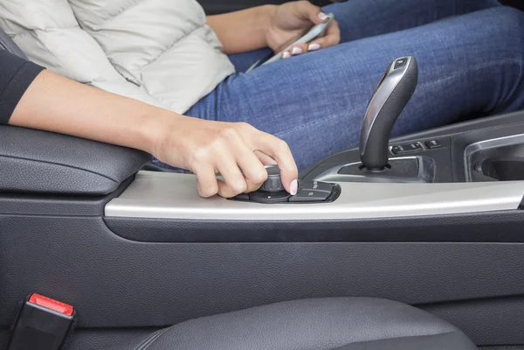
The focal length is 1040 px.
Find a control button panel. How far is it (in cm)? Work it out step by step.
Pixel: (300, 197)
Edge pixels: (231, 199), (340, 191)
Size in pixels = √((340 − 231)² + (199 − 191)²) = 109 px
True size ≈ 10.1 cm
Distance from the camera = focal length × true size / size in pixels = 1040 × 10.1 / 109 = 96.4 cm
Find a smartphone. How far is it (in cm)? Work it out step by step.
Pixel: (299, 41)
Edge pixels: (245, 72), (334, 17)
Size in pixels = √((334 − 245)² + (72 − 17)²) = 105 px
True size ≈ 14.1 cm
Distance from the camera = focal length × true size / size in pixels = 1040 × 14.1 / 105 = 139.7 cm
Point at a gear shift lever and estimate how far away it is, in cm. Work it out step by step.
Pixel: (386, 111)
Edge pixels: (366, 167), (408, 56)
Size in pixels = √((408 − 366)² + (167 − 56)²) = 119 px
True size ≈ 11.8 cm
Distance from the camera = focal length × true size / size in pixels = 1040 × 11.8 / 119 = 103.1 cm
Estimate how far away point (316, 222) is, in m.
0.941
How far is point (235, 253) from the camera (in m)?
0.955
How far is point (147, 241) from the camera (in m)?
0.954
